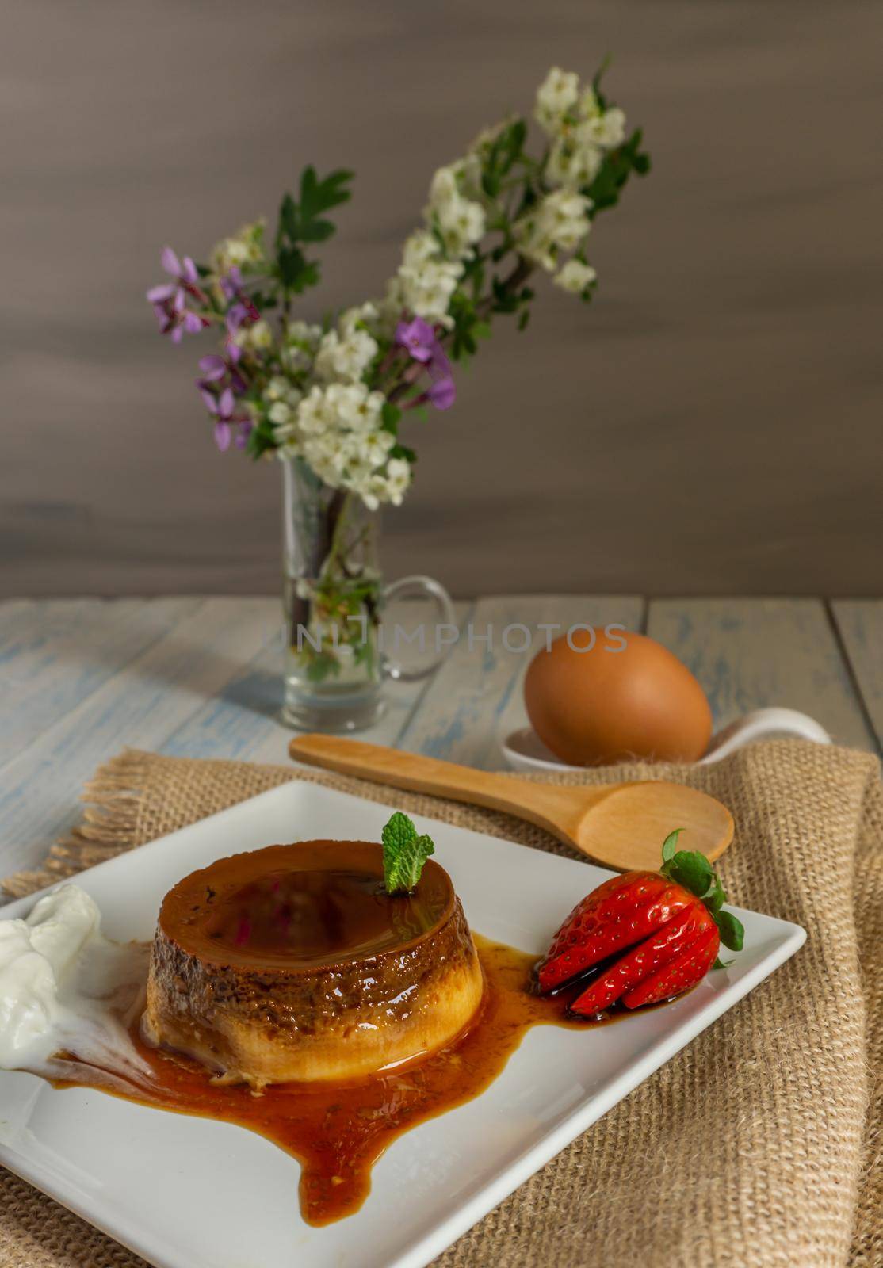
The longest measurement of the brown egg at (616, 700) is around 0.059 meters.
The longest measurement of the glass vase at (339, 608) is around 0.094 meters.
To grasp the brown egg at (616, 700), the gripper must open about 0.042 meters.
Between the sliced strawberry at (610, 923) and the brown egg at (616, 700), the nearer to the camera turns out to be the sliced strawberry.
